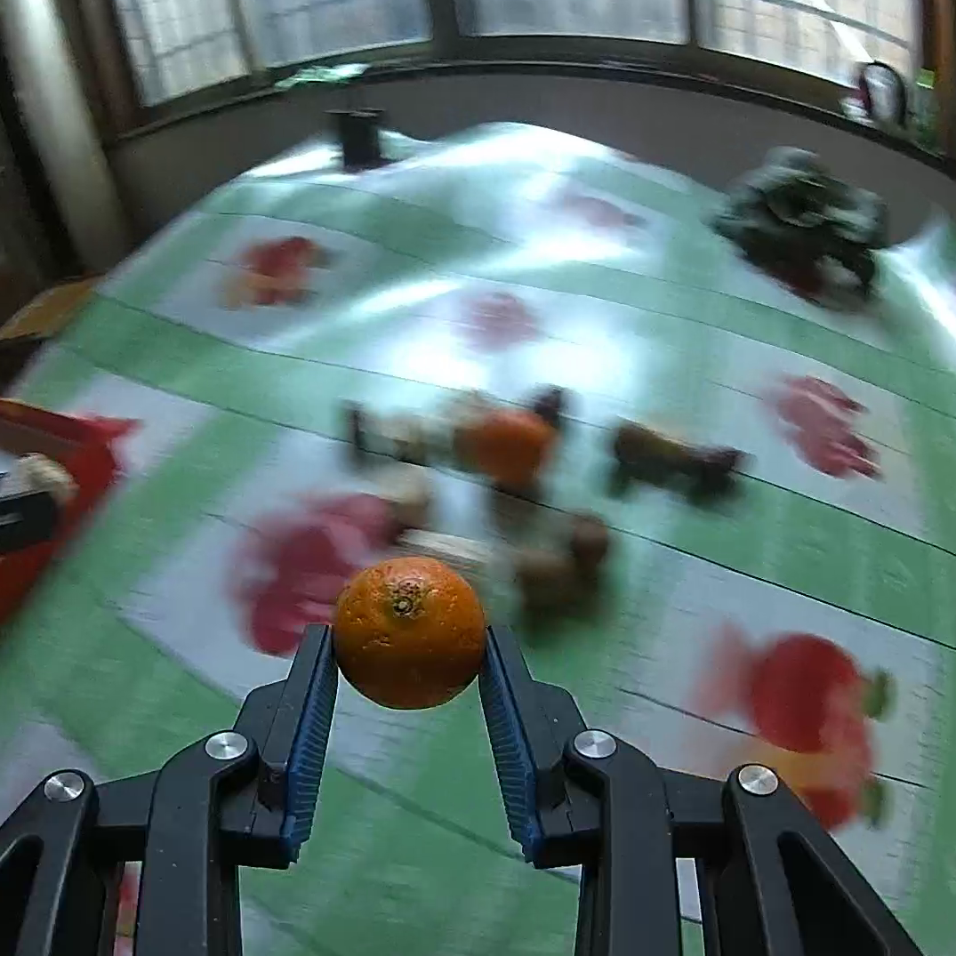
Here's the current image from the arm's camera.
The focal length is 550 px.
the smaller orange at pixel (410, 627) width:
3 cm
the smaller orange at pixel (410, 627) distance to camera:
11 cm
